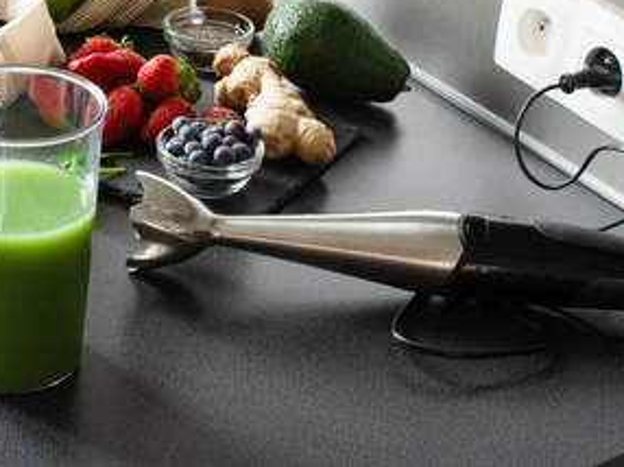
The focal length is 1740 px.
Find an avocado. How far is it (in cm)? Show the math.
Pixel: (332, 51)
Edges: (269, 16), (406, 88)
Apparent size = √((406 - 269)² + (88 - 16)²) = 155 px
Physical size ≈ 9.8 cm
Distance from the camera = focal length × physical size / apparent size = 1740 × 9.8 / 155 = 110.0 cm
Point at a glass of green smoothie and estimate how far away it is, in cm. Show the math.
Pixel: (16, 219)
Edges: (12, 389), (20, 66)
Apparent size = √((20 - 12)² + (389 - 66)²) = 323 px
Physical size ≈ 15.7 cm
Distance from the camera = focal length × physical size / apparent size = 1740 × 15.7 / 323 = 84.6 cm
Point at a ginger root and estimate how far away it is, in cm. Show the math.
Pixel: (271, 105)
Edges: (217, 53), (328, 162)
Apparent size = √((328 - 217)² + (162 - 53)²) = 156 px
Physical size ≈ 9.5 cm
Distance from the camera = focal length × physical size / apparent size = 1740 × 9.5 / 156 = 106.0 cm
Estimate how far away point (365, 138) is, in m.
1.09
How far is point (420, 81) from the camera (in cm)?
116.8
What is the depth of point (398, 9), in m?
1.18
